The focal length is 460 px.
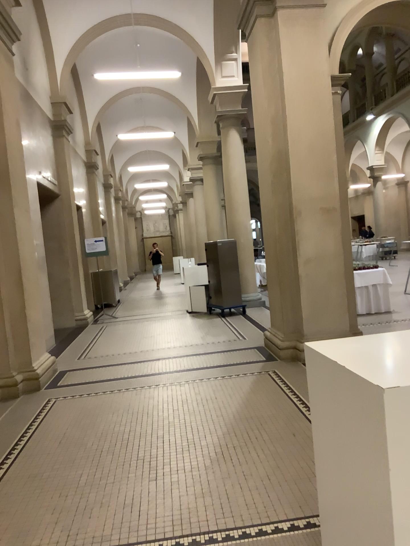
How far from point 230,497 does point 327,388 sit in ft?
4.38

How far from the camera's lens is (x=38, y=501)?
2.68 meters

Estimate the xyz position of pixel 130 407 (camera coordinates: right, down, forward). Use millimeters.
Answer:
(-675, 1216, 4086)

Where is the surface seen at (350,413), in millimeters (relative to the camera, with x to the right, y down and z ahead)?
(433, 427, 1372)

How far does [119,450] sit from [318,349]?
2142mm

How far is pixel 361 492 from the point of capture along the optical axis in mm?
1350

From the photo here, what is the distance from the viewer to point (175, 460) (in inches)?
118

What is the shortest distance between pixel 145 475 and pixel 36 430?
1.38 metres

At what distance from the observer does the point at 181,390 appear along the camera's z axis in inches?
175

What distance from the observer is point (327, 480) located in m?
1.63

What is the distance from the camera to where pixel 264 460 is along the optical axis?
114 inches

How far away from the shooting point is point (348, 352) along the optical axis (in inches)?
60.2

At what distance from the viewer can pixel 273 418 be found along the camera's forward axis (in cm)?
358

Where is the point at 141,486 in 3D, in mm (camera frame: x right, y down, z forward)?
(-386, 1280, 2723)

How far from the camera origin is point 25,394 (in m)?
4.90
